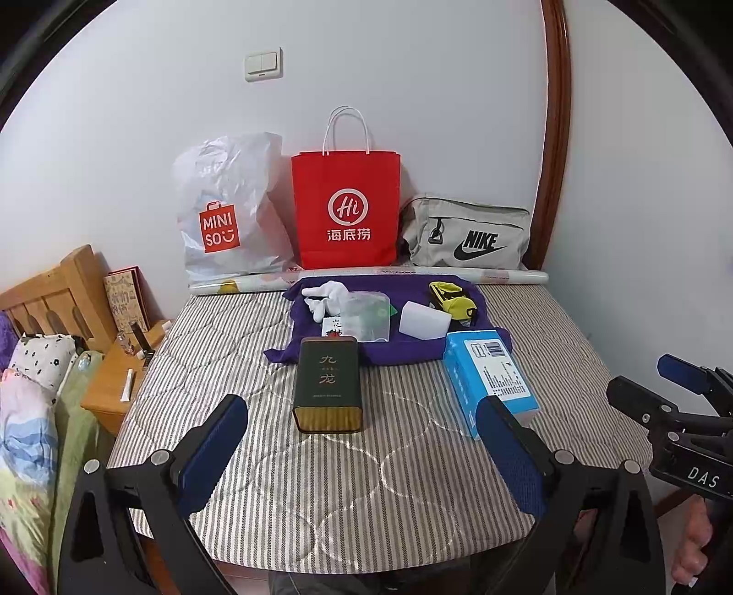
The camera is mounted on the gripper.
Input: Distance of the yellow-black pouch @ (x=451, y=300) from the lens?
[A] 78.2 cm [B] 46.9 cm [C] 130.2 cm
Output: [B]
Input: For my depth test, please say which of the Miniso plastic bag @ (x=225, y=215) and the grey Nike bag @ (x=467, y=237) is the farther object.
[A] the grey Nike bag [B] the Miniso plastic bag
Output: [A]
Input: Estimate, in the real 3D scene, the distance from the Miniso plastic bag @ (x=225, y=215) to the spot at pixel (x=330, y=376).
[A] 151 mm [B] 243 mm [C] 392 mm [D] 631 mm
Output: [C]
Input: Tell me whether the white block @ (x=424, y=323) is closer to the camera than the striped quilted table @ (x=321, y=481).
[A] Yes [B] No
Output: [B]
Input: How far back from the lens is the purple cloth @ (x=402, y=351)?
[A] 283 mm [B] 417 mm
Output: [B]
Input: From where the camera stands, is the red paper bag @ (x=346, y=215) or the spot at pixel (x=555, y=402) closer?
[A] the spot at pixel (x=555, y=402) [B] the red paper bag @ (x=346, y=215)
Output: [A]
